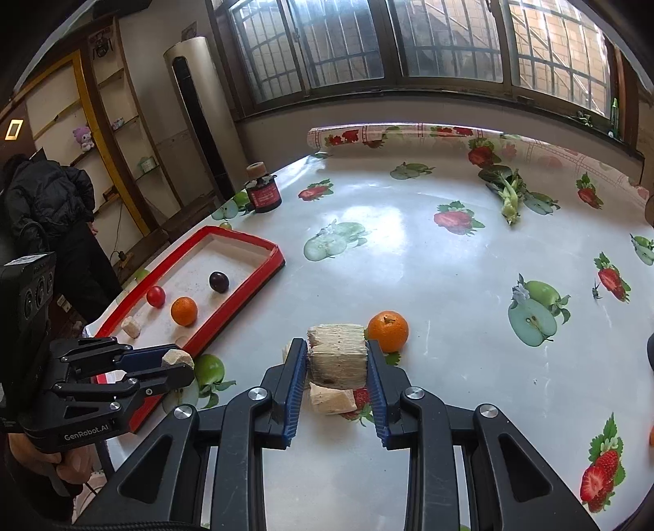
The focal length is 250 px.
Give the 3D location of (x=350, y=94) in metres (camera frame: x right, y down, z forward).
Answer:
(0.095, -1.074, 1.149)

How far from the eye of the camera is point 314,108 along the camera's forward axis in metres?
1.34

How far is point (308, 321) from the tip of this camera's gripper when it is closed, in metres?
0.13

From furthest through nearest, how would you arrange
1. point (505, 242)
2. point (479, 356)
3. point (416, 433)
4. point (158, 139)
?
point (158, 139) → point (505, 242) → point (479, 356) → point (416, 433)

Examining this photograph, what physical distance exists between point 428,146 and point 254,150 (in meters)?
1.91

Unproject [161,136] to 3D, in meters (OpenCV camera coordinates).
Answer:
(-1.464, -1.238, 1.502)

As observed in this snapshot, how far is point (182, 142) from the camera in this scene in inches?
64.30

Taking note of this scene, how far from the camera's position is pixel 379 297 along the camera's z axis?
254mm

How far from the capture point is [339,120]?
4.338ft

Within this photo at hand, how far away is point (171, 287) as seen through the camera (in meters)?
0.34

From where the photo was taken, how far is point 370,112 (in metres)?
1.18

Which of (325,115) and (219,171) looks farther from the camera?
(219,171)

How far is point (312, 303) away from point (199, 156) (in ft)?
7.20

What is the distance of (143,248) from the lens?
5.089 ft

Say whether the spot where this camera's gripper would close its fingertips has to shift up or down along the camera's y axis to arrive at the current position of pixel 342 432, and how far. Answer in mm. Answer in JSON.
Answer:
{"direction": "down", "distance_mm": 79}

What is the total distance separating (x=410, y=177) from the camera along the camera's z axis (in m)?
0.44

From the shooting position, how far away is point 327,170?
54.2 cm

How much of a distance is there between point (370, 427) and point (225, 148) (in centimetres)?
206.8

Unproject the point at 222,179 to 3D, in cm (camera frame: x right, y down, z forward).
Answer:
(-89.7, -82.8, 177.6)

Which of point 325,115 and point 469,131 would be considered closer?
point 469,131

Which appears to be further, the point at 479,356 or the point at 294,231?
the point at 294,231

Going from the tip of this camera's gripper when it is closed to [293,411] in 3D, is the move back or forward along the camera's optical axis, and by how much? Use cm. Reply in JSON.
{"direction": "back", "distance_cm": 5.4}

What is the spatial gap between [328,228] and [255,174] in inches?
6.89

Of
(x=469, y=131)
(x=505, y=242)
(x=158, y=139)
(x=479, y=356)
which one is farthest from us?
(x=158, y=139)

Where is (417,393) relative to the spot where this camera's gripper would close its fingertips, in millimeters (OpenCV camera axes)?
(27, 0, -55)

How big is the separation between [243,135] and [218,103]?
0.44 metres

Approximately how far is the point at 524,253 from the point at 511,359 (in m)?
0.15
